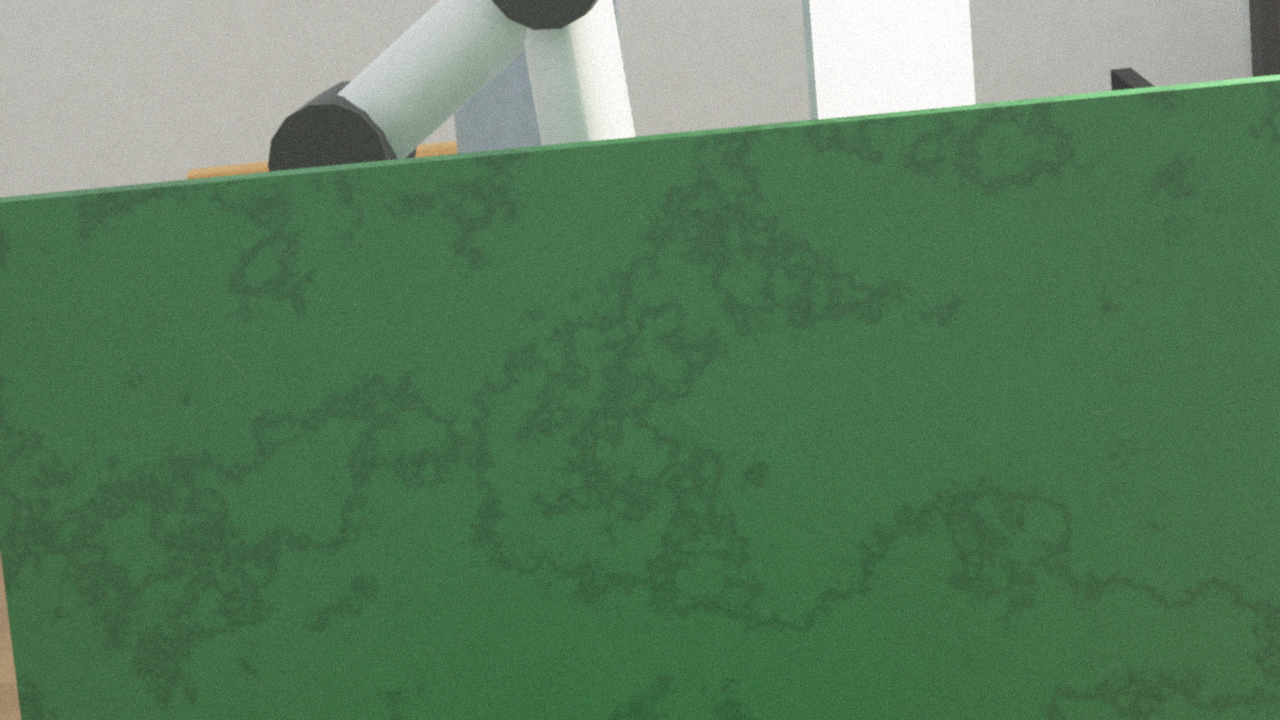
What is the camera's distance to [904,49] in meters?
3.277

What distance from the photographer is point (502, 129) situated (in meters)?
3.441

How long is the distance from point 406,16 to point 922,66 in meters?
3.474

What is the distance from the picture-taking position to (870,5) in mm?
3232

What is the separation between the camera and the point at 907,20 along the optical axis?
129.03 inches

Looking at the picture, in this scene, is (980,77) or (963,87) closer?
(963,87)

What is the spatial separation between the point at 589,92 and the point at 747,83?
3.659 metres

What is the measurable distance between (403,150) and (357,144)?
0.045 meters

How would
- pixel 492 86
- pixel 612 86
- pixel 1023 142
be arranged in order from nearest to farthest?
pixel 1023 142, pixel 612 86, pixel 492 86

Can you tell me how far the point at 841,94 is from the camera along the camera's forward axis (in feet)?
10.522

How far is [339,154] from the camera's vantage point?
320.9cm

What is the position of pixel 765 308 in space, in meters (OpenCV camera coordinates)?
(0.089, -0.036, 2.878)

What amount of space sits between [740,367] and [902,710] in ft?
0.931

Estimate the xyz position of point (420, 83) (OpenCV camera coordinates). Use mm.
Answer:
(-172, -217, 3196)

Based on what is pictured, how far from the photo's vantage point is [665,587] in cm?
291.8

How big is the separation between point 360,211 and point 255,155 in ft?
12.828

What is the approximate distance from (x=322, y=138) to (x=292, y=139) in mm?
24

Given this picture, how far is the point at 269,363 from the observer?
2858 mm

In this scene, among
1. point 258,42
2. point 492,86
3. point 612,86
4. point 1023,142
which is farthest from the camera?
point 258,42

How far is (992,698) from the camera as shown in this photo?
2958 millimetres

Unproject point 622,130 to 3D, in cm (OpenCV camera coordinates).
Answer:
(-1.4, -18.0, 319.1)

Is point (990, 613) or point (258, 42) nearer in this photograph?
point (990, 613)
